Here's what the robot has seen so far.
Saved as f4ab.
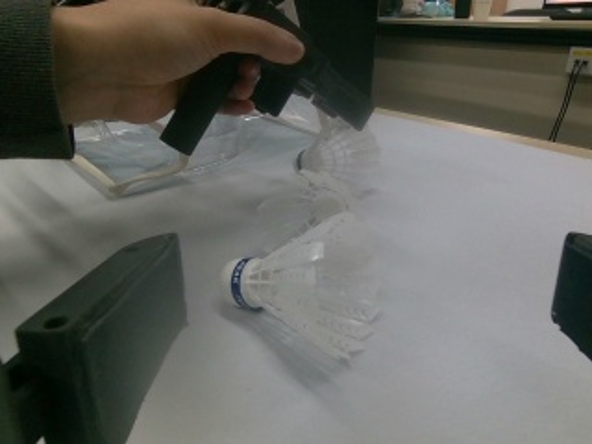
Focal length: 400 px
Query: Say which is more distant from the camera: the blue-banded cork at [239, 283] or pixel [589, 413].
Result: It would be the blue-banded cork at [239, 283].
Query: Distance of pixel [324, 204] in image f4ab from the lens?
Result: Close to 26.5 cm.
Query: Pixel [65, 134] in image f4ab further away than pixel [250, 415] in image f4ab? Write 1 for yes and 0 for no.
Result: 1
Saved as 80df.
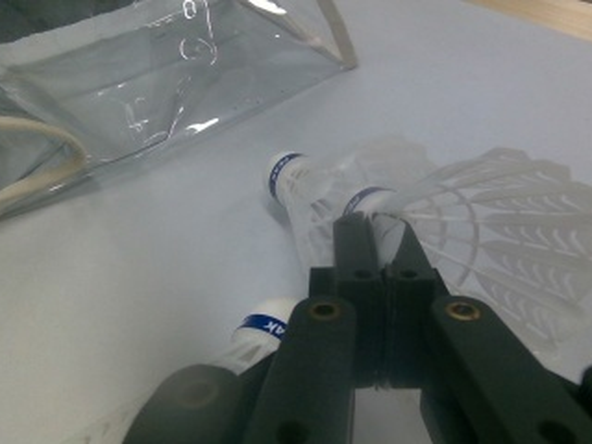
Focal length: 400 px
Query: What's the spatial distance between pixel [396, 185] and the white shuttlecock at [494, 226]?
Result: 3.8 cm or so.
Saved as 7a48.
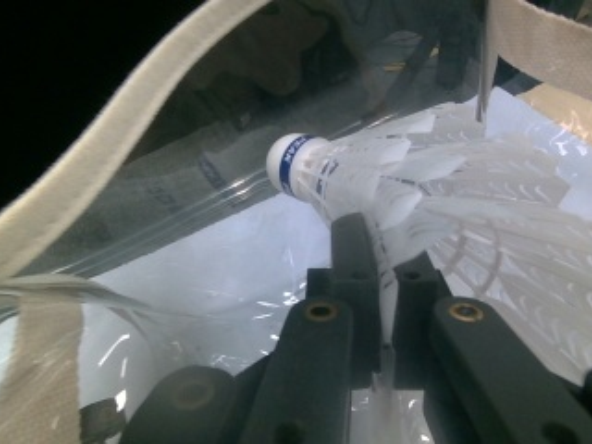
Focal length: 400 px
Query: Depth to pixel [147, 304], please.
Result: It's 29.9 cm away.
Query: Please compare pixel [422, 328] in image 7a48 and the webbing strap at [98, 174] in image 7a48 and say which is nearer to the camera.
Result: Pixel [422, 328] in image 7a48, I think.
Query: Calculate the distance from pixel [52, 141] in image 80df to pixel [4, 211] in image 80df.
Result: It's about 5.7 cm.
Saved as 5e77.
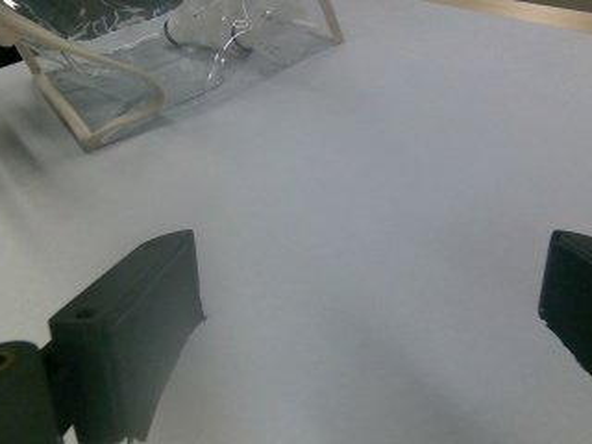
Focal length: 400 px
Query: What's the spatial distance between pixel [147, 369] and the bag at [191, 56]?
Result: That's roughly 39.7 cm.
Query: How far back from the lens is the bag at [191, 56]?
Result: Its depth is about 41.2 cm.
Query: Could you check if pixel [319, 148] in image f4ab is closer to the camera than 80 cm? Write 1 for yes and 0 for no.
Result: 1
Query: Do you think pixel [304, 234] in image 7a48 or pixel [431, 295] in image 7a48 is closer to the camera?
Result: Pixel [431, 295] in image 7a48 is nearer.
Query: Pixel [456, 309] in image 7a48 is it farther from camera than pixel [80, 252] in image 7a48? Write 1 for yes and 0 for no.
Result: 0
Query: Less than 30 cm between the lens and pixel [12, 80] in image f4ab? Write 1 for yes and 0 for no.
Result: 1
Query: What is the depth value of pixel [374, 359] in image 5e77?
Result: About 15.8 cm.
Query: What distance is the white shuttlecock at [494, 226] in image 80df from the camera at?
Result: Roughly 13.5 cm.
